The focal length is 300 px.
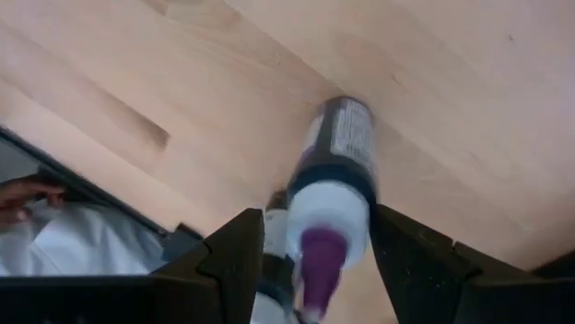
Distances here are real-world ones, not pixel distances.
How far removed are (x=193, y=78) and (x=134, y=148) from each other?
0.086 m

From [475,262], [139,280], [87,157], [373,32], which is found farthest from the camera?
[87,157]

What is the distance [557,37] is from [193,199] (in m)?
0.237

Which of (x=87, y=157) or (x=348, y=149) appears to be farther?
(x=87, y=157)

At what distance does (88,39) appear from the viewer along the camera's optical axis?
0.197 meters

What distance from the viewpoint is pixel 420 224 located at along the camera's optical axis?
0.084 meters

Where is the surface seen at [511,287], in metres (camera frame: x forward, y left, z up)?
(0.046, -0.035, -0.020)

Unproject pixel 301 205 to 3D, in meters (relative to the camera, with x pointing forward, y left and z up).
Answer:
(0.093, -0.004, -0.013)

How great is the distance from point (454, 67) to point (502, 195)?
80 mm

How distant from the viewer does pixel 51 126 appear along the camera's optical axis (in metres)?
0.246

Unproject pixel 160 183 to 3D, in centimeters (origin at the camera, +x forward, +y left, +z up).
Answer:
(24.2, 10.3, -1.7)

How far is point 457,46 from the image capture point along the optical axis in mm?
139

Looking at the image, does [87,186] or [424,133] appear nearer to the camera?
[424,133]

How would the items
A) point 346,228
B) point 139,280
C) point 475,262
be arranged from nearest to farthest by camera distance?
1. point 139,280
2. point 475,262
3. point 346,228

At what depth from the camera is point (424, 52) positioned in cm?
14.5

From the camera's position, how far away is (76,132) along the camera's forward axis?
0.243m

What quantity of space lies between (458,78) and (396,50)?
0.109 feet

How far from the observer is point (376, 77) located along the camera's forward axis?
15.7 cm

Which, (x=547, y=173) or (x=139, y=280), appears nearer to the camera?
(x=139, y=280)

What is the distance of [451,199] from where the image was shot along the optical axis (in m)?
0.178

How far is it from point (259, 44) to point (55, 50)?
153mm

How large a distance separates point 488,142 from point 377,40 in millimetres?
80

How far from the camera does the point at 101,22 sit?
18.8cm
